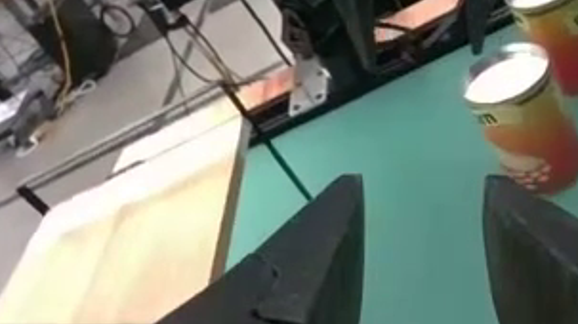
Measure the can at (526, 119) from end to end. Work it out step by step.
Physical span ≈ 11.5 cm
Endpoints: (494, 53), (562, 190)
Span in the image = √((562 − 494)² + (190 − 53)²) = 153 px
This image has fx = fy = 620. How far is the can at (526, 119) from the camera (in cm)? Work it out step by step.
Depth = focal length × physical span ÷ span in the image = 620 × 11.5 ÷ 153 = 46.6 cm
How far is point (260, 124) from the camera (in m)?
0.77
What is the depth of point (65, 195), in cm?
306.4
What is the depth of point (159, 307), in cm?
34.0
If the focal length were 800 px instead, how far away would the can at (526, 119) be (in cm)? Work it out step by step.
Depth = focal length × physical span ÷ span in the image = 800 × 11.5 ÷ 153 = 60.1 cm
